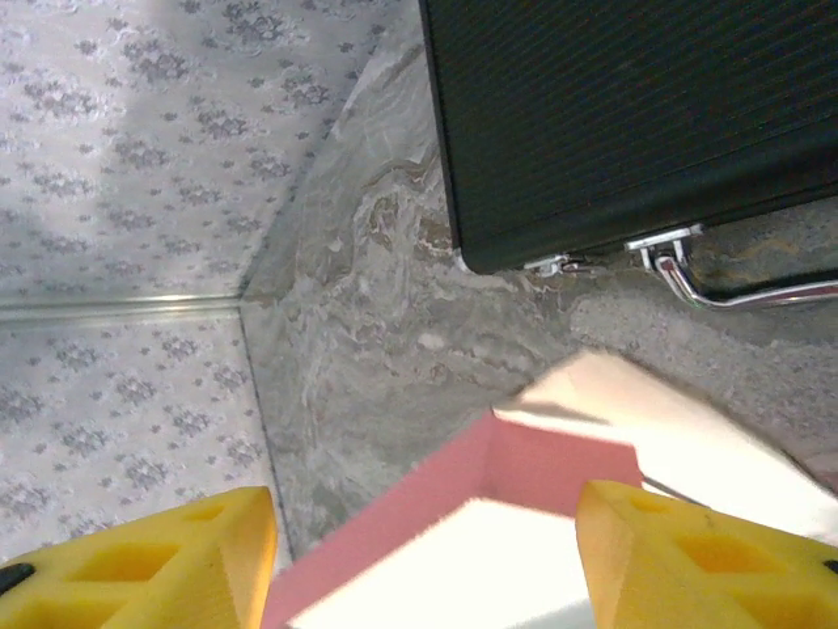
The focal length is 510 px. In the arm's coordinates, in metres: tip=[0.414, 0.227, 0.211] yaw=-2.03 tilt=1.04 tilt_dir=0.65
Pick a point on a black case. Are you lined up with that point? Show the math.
Black case: pixel (629, 118)
Spot straight below the gripper: (547, 472)
Error right in the image ≈ -0.042 m (as if seen from straight overhead; perspective puts the point's pixel right of the landing spot)
Error up in the image ≈ 0.102 m
Image right, in the arm's axes = (cos(yaw), sin(yaw)) = (cos(-2.03), sin(-2.03)) = (-0.443, -0.896)
Image up, in the arm's axes = (-sin(yaw), cos(yaw)) = (0.896, -0.443)
Move = error right × image right + error up × image up = -0.042 × (-0.443, -0.896) + 0.102 × (0.896, -0.443) = (0.110, -0.008) m
Goal = tip + move = (0.414, 0.227) + (0.110, -0.008) = (0.524, 0.219) m
Length of the move = √(0.110² + (-0.008)²) = 0.110 m
Lined up (within 0.02 m)? 0.110 ≥ 0.02, so no
